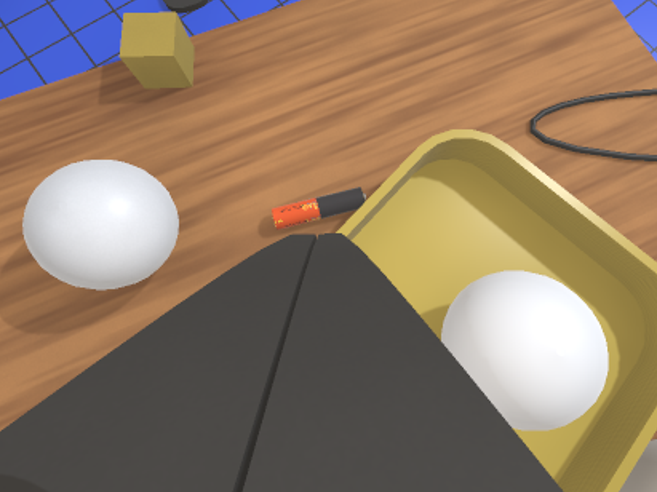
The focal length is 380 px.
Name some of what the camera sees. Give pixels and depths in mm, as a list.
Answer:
- cube (157,50): 180 mm
- battery (318,208): 178 mm
- ball (528,347): 117 mm

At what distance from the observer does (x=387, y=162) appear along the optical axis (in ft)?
0.632

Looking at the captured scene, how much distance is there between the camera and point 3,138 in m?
0.199

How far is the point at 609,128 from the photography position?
194mm

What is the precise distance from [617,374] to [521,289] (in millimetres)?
87

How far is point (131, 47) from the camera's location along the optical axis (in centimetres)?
18.0

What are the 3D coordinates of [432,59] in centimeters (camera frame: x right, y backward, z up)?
(5.8, -20.4, 10.5)

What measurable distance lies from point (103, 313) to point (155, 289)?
2.5 centimetres

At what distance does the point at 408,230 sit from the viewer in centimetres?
18.2

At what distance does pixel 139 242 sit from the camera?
5.76 inches

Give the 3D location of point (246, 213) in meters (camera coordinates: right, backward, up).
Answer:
(-0.039, -0.189, 0.016)

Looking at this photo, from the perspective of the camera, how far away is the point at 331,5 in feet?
0.697

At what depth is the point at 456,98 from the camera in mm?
199

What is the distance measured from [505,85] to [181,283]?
0.650 feet

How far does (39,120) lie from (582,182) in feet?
0.924
